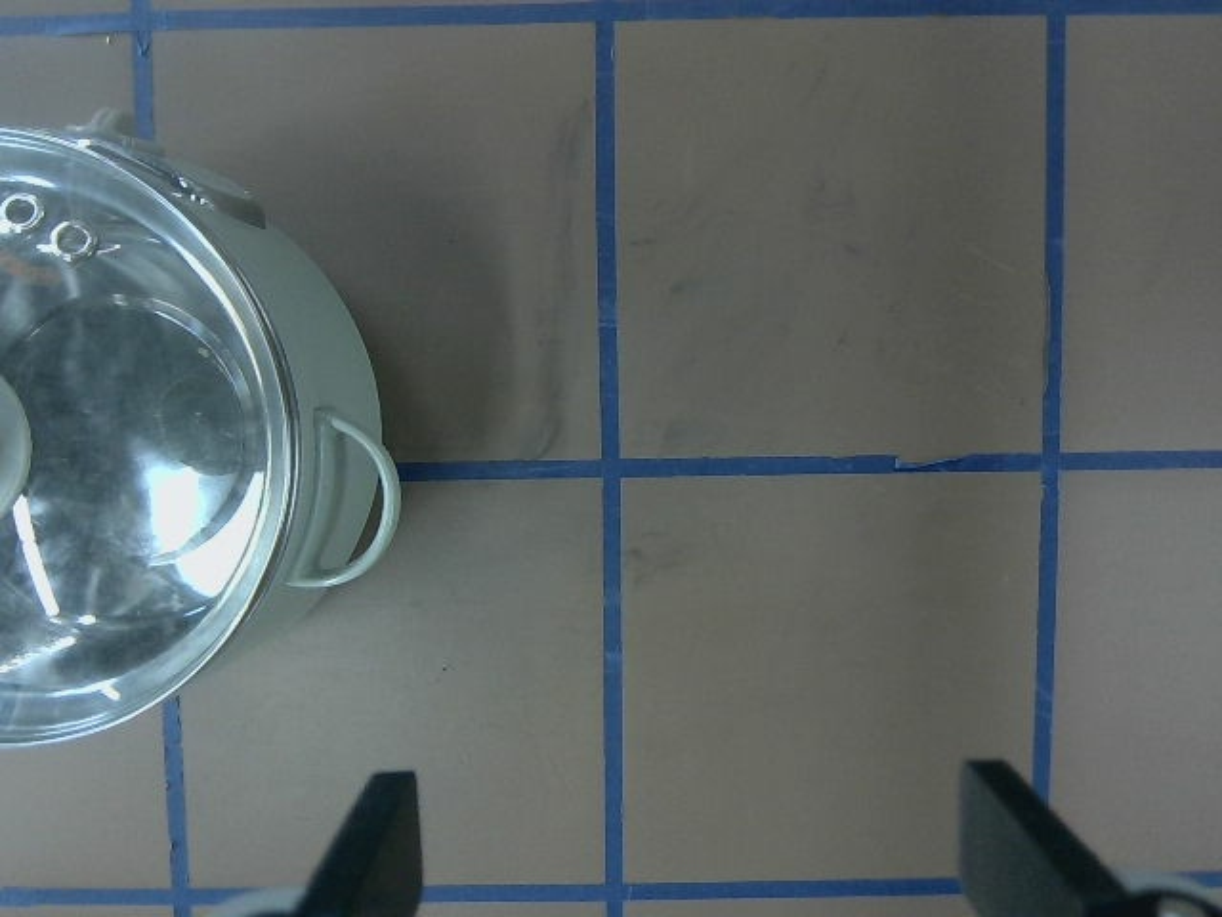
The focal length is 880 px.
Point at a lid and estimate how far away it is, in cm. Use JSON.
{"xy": [146, 419], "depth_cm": 39.4}
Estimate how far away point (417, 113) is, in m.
0.461
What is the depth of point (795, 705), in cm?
48.6
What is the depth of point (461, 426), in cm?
47.3
